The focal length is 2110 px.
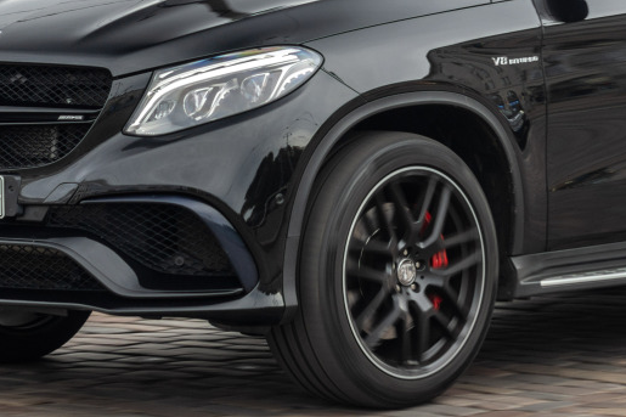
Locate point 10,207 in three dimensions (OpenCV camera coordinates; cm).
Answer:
(-83, 0, 583)

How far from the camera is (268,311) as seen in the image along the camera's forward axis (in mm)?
5696

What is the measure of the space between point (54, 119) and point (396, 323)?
1140 millimetres

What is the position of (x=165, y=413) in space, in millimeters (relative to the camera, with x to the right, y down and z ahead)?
(-427, 596, 6209)

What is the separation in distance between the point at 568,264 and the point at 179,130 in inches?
56.3

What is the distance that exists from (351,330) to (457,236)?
1.52ft

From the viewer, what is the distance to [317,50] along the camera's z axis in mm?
5791

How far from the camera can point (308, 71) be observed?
5.75m

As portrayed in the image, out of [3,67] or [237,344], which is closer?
[3,67]

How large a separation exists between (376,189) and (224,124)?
49 cm

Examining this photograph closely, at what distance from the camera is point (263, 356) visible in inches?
280

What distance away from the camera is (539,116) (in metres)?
6.25

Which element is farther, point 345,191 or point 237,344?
point 237,344

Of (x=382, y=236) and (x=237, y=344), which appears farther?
(x=237, y=344)

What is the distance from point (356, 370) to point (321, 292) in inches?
11.9

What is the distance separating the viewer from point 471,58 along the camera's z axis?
240 inches

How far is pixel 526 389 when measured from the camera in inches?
256

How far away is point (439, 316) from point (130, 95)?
1148mm

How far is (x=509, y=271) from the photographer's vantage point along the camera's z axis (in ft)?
20.7

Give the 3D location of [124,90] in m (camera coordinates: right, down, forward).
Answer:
(-0.51, -0.32, 5.69)

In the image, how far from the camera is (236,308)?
5.68m
